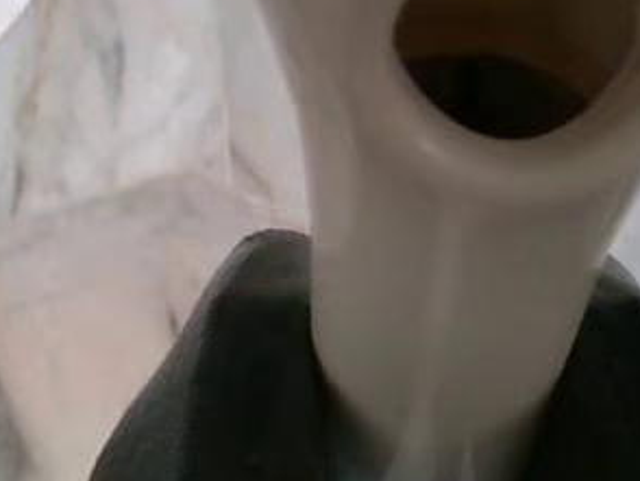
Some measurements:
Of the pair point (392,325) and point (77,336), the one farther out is point (77,336).
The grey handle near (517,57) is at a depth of 7cm.
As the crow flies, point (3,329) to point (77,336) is 7cm.
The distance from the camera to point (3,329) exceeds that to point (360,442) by 69cm.
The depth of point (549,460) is 8cm.
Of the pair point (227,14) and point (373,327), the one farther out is point (227,14).
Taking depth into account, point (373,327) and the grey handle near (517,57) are 2cm apart.
